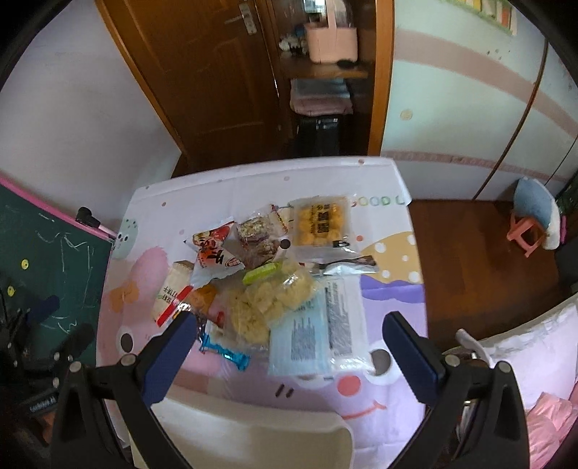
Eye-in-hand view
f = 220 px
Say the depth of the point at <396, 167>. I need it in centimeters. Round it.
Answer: 40 cm
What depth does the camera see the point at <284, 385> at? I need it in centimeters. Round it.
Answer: 27 cm
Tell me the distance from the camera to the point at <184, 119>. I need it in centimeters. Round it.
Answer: 122 cm
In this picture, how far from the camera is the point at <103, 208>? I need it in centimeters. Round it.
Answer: 81 cm
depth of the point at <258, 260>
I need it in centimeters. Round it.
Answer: 31 cm
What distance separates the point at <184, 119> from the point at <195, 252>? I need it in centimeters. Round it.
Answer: 135 cm
